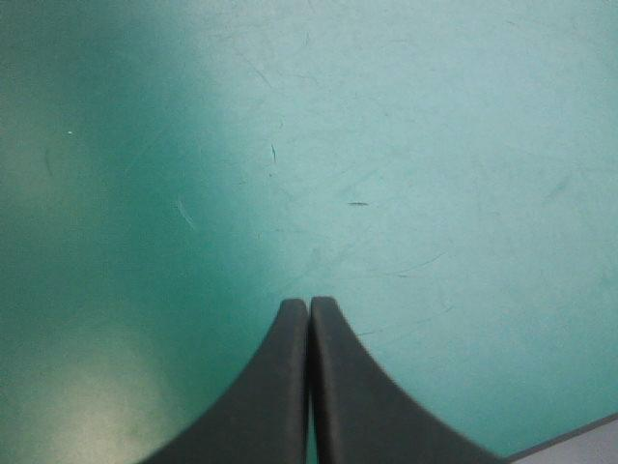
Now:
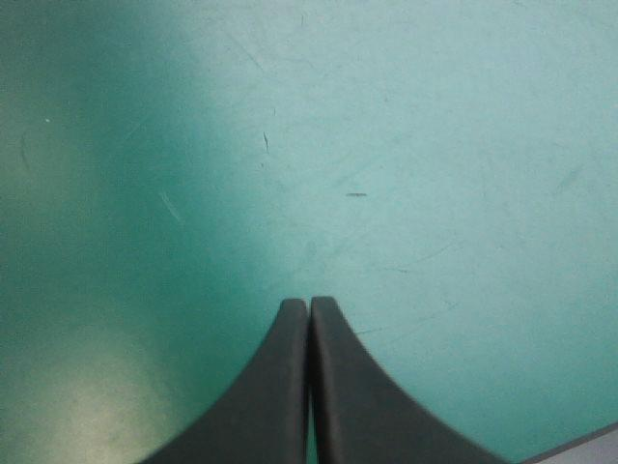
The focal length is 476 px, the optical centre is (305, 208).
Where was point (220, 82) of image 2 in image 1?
[230, 97]
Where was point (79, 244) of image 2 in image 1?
[98, 249]
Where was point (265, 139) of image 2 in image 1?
[272, 151]
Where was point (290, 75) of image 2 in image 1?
[296, 91]
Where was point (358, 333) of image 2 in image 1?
[360, 334]
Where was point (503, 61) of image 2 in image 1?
[497, 78]
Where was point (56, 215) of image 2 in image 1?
[76, 221]
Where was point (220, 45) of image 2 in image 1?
[230, 62]
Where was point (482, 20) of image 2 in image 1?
[477, 40]
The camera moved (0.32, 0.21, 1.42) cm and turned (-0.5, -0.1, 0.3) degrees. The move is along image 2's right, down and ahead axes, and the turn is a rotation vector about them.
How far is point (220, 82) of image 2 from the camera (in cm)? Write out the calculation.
Match in image 1: (230, 97)
Lens distortion: small
Corrected for the turn = (230, 97) rotated by (0.5, 0.1, -0.3) degrees = (230, 93)
Disparity in y = 93 − 82 = 11 px
Pixels from centre = 93 − 208 = -115 px
Depth = (focal length × move down − pixels from centre × move ahead) / disparity = (476 × 0.21 − (-115) × 1.42) / 11 = (99.96 − (-163.3)) / 11 = 263.26 / 11 = 23.9 cm
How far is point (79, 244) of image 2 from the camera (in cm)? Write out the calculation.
Match in image 1: (98, 249)
Lens distortion: small
Corrected for the turn = (98, 249) rotated by (0.5, 0.1, -0.3) degrees = (99, 246)
Disparity in x = 99 − 79 = 20 px
Pixels from centre = 99 − 305 = -206 px
Depth = (focal length × move right − pixels from centre × move ahead) / disparity = (476 × 0.32 − (-206) × 1.42) / 20 = (152.32 − (-292.52)) / 20 = 444.84 / 20 = 22.2 cm
